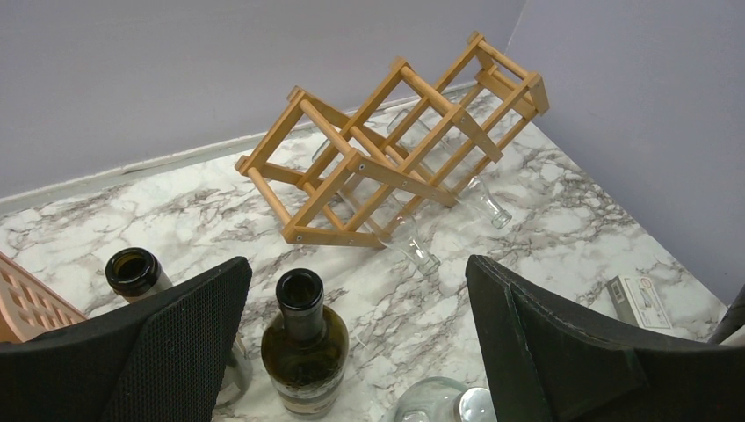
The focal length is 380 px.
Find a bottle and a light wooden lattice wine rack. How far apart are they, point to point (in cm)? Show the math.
Bottle: pixel (306, 336), depth ≈ 26.7 cm
Light wooden lattice wine rack: pixel (363, 163), depth ≈ 39.0 cm
Gap across the image ≈ 14.3 cm
Depth gap = 39.0 - 26.7 = 12.3 cm
Straight-line distance = sqrt(gap across the image^2 + depth gap^2) = sqrt(14.3^2 + 12.3^2) = 18.9 cm
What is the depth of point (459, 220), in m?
0.66
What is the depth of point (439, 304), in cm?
55.9
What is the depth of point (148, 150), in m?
0.64
